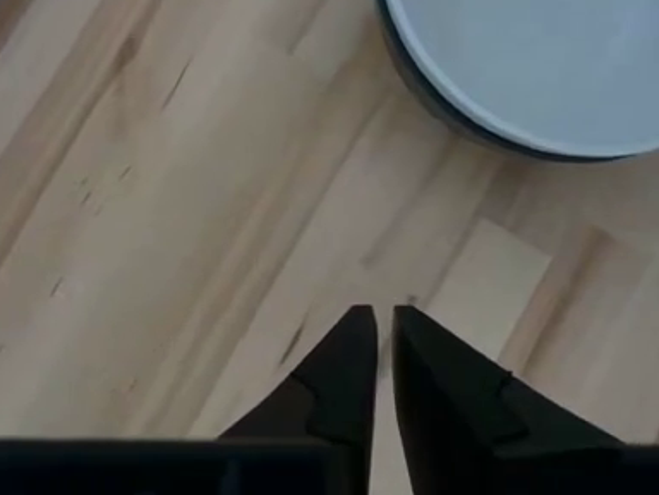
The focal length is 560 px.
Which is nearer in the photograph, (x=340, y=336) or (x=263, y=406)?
(x=263, y=406)

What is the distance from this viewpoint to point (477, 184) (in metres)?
0.27

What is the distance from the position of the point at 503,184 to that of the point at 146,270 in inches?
6.94

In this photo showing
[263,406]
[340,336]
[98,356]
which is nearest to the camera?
[263,406]

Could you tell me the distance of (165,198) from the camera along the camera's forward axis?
0.858 ft

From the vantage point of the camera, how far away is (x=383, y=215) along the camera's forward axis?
0.27m

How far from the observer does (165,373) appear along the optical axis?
0.856 feet

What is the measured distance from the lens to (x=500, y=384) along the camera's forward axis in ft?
0.24

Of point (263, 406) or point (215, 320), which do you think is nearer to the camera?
point (263, 406)

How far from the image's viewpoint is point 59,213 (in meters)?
0.26

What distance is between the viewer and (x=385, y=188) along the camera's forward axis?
0.27 meters

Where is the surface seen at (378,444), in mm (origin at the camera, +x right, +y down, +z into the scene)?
(24, 95, 268)

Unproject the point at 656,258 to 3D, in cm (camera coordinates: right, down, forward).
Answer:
(16.6, 0.6, 27.7)

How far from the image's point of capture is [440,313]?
0.885 feet

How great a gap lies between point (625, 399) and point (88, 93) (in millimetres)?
301

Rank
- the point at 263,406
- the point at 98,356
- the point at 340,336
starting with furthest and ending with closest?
the point at 98,356 > the point at 340,336 > the point at 263,406

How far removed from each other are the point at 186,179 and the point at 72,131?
56 mm

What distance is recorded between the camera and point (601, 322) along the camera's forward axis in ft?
0.90

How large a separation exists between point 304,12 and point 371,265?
0.13 metres

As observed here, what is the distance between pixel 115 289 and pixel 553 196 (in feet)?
0.71

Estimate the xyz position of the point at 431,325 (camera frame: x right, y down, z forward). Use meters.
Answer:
(0.017, 0.013, 0.094)

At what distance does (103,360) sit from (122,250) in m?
0.05
